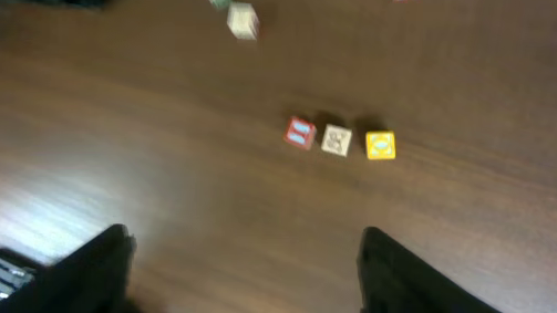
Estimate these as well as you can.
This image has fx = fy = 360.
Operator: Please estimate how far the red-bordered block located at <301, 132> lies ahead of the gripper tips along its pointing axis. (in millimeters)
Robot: 330 mm
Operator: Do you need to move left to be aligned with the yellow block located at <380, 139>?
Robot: no
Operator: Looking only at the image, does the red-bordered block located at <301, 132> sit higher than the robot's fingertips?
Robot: yes
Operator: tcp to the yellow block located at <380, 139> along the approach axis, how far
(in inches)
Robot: 11.8 in
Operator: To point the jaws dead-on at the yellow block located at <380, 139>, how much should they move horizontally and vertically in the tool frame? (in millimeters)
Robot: right 160 mm, down 133 mm
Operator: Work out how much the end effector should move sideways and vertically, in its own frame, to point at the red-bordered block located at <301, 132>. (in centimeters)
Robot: right 7.2 cm, down 13.9 cm
